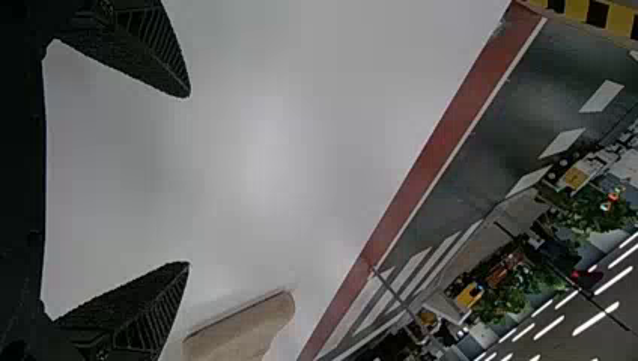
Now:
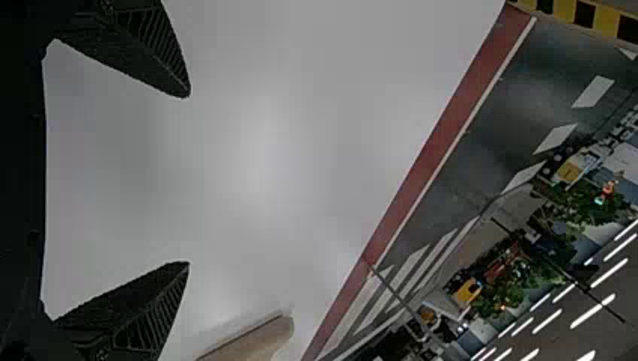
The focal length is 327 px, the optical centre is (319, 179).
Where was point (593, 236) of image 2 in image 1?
[598, 243]
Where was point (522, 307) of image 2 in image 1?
[524, 313]
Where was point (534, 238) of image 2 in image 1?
[538, 243]
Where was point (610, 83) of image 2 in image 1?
[619, 88]
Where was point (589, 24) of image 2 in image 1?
[601, 24]
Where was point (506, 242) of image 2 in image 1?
[509, 247]
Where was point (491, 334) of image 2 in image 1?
[491, 339]
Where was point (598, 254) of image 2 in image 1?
[602, 261]
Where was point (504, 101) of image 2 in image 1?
[511, 103]
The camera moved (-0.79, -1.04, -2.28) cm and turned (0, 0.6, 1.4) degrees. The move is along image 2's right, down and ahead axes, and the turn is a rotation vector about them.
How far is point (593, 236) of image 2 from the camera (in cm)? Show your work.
In image 1: (598, 243)
Lens distortion: small
Without the rotation = (598, 243) rotated by (0, -0.6, -1.4) degrees = (594, 236)
Disparity in x = 594 − 593 = 1 px, too small to triangulate
Depth ≈ 798.9 cm
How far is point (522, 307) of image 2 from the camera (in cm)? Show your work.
In image 1: (524, 313)
Lens distortion: small
Without the rotation = (524, 313) rotated by (0, -0.6, -1.4) degrees = (522, 307)
Disparity in x = 522 − 522 = 0 px, too small to triangulate
Depth ≈ 904.6 cm
